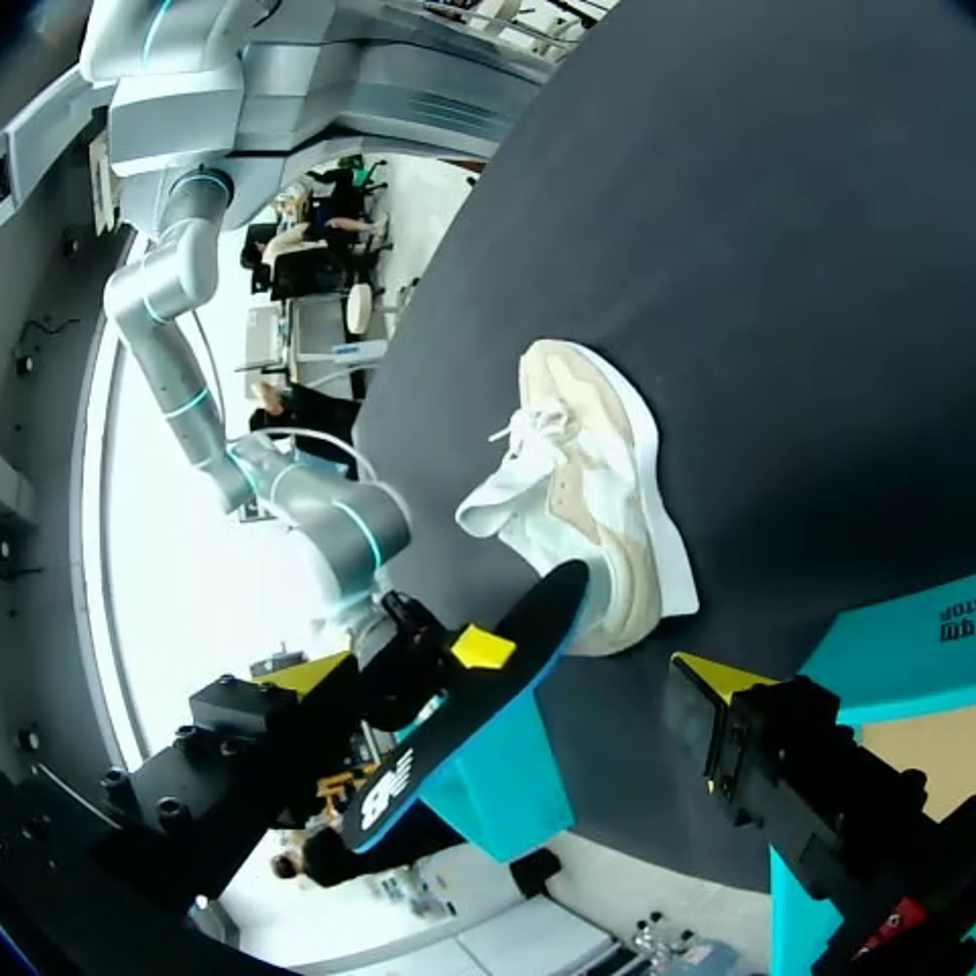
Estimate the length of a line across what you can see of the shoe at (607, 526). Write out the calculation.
True size ≈ 21.2 cm
Edge pixels: (513, 418), (683, 613)
Apparent size = √((683 − 513)² + (613 − 418)²) = 259 px
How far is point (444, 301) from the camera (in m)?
0.64
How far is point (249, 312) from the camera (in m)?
3.30
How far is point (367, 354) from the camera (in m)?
3.04
